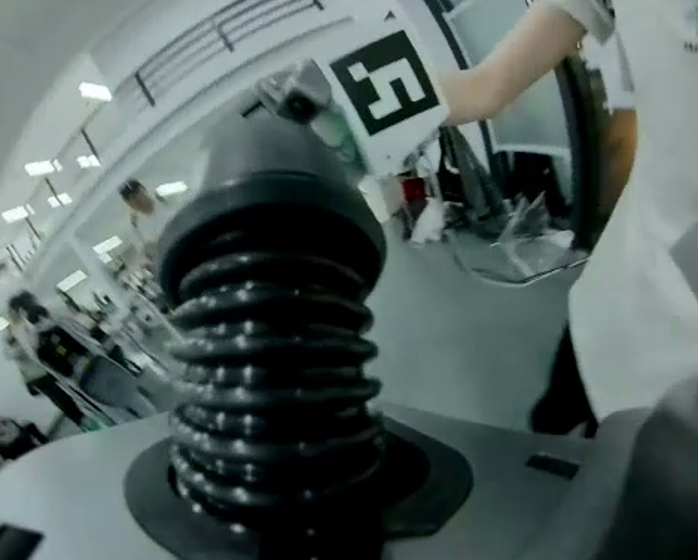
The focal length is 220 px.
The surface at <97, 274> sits 8.1 ft from the camera.
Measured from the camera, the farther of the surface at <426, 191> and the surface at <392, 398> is the surface at <426, 191>.
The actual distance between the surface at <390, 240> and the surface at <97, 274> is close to 16.2 ft.
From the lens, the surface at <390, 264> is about 7.7 ft away.
